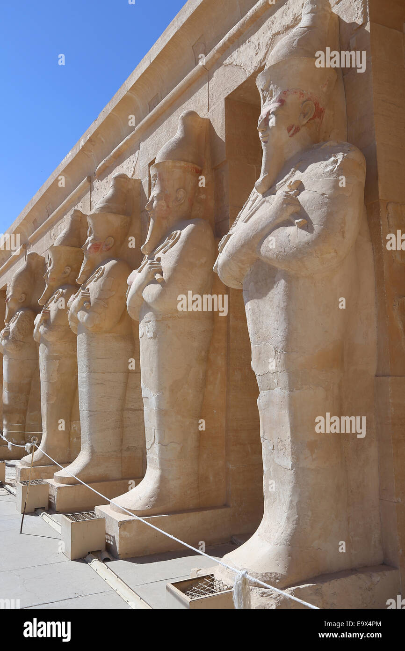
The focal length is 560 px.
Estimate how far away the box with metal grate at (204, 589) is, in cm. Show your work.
Edges: (166, 591), (232, 591)
Actual span: about 29.1 cm
Span in pixels = 232 - 166 = 66 px
Depth = focal length * actual span / span in pixels = 560 * 29.1 / 66 = 246.9 cm
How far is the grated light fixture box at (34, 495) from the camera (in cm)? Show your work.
Edges: (32, 480), (32, 513)
Actual span: about 31.4 cm
Span in pixels = 513 - 480 = 33 px
Depth = focal length * actual span / span in pixels = 560 * 31.4 / 33 = 532.8 cm
